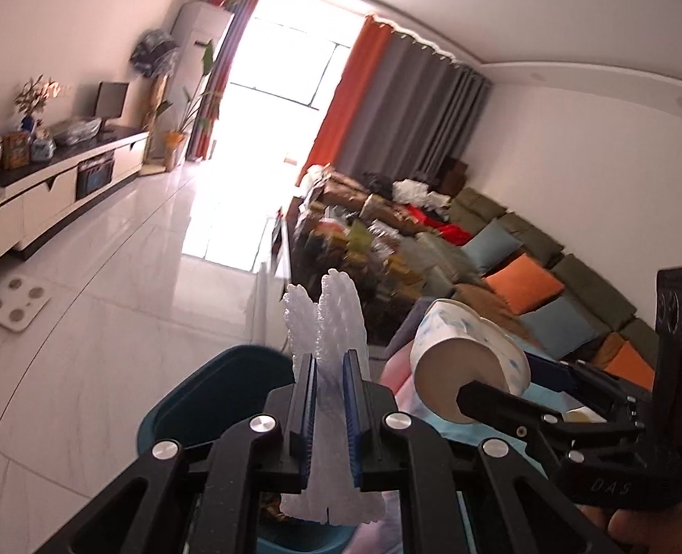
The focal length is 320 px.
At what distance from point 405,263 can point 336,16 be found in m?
3.318

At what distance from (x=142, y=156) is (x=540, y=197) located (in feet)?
11.383

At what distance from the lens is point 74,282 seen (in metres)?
1.026

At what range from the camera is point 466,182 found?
341.7 centimetres

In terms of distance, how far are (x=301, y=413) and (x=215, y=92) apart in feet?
11.783

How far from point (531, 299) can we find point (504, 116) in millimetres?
2435

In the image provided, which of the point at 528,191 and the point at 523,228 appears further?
the point at 528,191

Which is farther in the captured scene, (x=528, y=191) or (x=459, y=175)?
(x=459, y=175)

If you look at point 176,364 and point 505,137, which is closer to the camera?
point 176,364

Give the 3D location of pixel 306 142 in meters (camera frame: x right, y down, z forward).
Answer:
(-0.397, -1.596, 3.534)

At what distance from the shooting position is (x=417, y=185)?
305.3cm

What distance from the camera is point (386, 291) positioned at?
111.8 centimetres

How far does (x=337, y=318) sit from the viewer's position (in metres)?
0.155

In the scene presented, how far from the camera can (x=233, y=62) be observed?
266.4 cm

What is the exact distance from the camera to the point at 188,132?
2.746 meters

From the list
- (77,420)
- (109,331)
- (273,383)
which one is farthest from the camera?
(109,331)

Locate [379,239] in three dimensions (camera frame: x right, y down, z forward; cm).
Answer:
(16.8, -16.6, 137.6)

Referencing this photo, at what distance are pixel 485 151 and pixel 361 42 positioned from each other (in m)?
1.865

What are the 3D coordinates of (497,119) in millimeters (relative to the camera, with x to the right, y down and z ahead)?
(1855, -1851, 3079)

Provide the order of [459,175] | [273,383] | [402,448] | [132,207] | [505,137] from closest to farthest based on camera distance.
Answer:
[402,448], [273,383], [132,207], [505,137], [459,175]

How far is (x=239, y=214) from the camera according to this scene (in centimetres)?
239.9

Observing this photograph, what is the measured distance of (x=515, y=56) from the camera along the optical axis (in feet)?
7.226

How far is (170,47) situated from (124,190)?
1363mm
